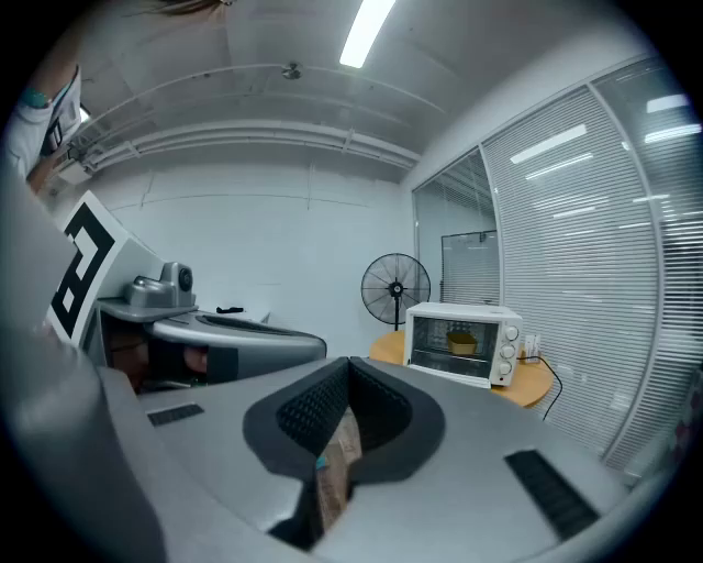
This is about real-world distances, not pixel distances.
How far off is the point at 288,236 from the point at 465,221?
1.94m

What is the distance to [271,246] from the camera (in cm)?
184.7

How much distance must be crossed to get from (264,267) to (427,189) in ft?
7.30

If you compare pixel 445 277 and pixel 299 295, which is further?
pixel 299 295

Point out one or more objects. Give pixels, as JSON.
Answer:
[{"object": "microwave", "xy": [461, 343]}]

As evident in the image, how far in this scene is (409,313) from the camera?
2.052 ft

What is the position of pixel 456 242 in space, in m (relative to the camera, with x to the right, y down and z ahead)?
(1.045, -0.343, 1.515)

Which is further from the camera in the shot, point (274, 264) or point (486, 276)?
point (274, 264)

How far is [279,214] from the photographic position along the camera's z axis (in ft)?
6.19

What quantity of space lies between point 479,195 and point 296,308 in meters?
2.24

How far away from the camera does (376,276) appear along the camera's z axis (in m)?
1.83

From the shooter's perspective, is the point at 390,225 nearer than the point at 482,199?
No

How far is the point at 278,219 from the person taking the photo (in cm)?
188.3

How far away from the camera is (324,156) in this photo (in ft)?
6.83

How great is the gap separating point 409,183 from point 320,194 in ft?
4.21

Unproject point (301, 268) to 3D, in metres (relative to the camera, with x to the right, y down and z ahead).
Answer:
(-0.621, -0.089, 1.937)

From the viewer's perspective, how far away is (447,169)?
4.947ft

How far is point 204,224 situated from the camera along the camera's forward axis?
5.228ft
